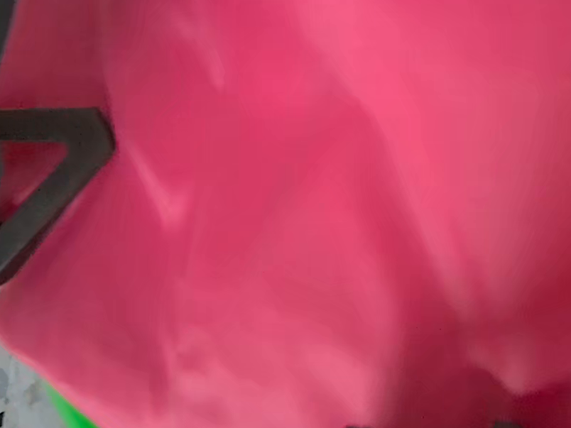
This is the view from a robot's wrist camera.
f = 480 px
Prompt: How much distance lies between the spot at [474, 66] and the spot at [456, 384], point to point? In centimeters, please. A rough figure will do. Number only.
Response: 6

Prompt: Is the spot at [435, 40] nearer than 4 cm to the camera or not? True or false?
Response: false

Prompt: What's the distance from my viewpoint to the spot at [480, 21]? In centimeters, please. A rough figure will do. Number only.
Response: 7

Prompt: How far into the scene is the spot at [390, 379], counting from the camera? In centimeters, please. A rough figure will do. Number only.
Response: 10

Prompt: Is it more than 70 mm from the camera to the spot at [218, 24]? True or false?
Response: true

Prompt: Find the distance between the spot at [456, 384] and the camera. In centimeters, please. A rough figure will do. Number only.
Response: 9

